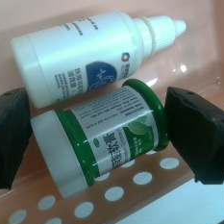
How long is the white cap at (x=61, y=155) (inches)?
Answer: 1.4in
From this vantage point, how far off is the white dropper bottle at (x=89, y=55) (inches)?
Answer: 3.2in
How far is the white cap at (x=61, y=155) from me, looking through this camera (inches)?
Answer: 3.2in
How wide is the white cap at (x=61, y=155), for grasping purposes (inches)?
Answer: 0.5in
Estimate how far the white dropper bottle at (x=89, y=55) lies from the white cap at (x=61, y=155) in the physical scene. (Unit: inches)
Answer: 1.6in
